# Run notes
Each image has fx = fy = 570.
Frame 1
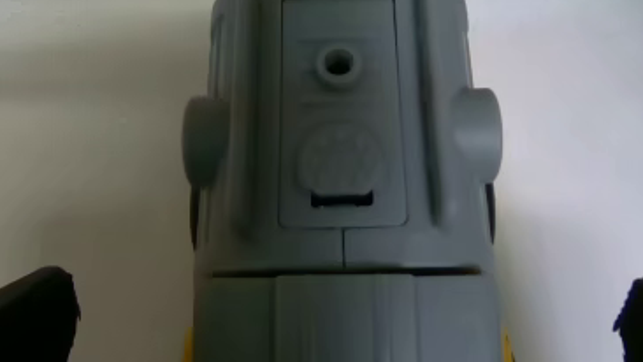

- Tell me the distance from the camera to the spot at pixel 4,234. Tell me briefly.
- Around 13.8 centimeters.
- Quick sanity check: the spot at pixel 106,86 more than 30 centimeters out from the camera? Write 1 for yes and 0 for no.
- 0
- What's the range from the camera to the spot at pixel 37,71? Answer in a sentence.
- It's about 15.2 centimeters away.
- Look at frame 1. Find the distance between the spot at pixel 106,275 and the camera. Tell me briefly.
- Looks like 13.4 centimeters.
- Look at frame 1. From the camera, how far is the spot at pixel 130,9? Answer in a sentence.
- That's 15.7 centimeters.
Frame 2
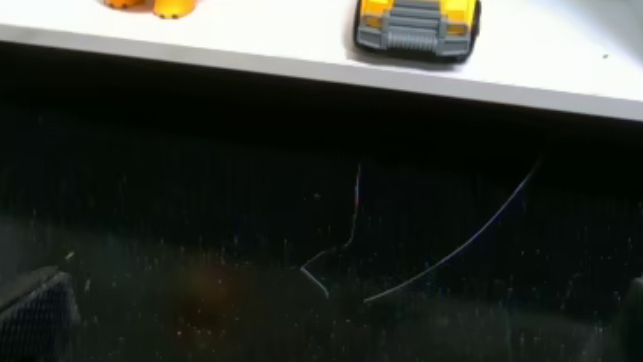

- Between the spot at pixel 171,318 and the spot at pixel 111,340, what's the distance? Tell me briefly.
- Close to 2.8 centimeters.
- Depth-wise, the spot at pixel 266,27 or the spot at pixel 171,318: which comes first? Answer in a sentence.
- The spot at pixel 171,318 is closer.
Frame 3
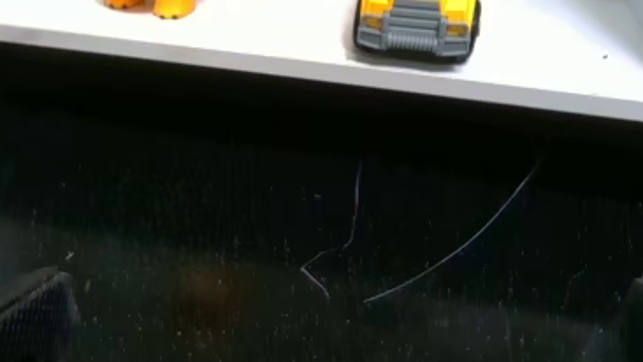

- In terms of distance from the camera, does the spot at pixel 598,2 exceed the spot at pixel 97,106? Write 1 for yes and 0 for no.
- 0
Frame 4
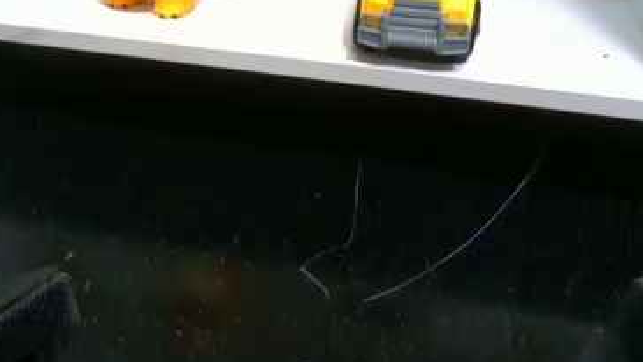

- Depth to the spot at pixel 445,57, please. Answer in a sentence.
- It's about 28.3 centimeters away.
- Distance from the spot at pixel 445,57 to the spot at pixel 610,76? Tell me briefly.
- Best guess: 8.5 centimeters.
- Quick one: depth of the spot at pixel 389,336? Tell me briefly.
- Roughly 27.5 centimeters.
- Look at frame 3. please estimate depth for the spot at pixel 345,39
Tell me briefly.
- Close to 31.4 centimeters.
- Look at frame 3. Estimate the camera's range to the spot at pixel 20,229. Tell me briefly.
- 32.6 centimeters.
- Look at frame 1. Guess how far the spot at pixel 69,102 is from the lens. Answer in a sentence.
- It's roughly 14.9 centimeters from the lens.
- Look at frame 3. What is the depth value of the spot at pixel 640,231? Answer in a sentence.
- That's 33.4 centimeters.
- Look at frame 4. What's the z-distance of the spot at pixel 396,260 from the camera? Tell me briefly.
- 31.3 centimeters.
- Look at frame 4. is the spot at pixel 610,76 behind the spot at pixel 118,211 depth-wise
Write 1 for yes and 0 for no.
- 0
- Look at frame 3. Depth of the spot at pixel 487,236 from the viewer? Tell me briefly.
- Roughly 33.0 centimeters.
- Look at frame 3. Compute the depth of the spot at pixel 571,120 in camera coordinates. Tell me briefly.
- About 42.2 centimeters.
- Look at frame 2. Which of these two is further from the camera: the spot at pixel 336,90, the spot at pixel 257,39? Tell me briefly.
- The spot at pixel 336,90, I'd say.
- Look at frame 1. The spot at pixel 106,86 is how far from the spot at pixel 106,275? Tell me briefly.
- About 5.0 centimeters.
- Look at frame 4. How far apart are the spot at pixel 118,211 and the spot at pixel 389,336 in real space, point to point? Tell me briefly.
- Estimated: 17.5 centimeters.
